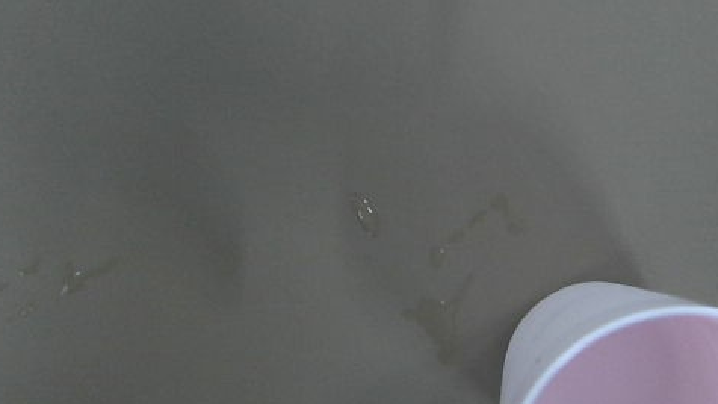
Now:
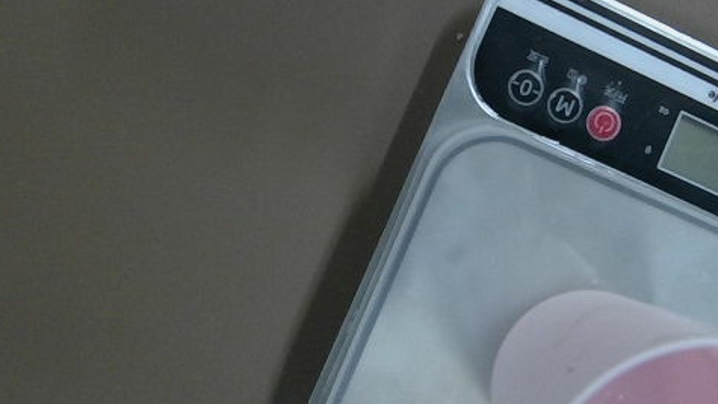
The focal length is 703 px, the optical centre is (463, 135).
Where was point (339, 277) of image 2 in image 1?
out of view
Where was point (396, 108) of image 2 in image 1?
out of view
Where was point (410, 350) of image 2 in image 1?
out of view
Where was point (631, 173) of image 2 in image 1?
out of view
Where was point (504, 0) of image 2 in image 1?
out of view
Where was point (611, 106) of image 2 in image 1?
out of view
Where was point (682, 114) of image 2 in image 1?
out of view
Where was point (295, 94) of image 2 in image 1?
out of view
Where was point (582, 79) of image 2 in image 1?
out of view
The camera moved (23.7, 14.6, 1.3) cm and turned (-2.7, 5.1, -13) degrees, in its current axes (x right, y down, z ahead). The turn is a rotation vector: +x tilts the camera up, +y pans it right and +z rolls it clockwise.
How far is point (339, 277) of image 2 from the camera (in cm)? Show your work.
In image 1: out of view, so can't triangulate
Depth by eye ~ 24.7 cm
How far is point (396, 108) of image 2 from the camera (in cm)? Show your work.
In image 1: out of view, so can't triangulate
Depth by eye ~ 24.6 cm
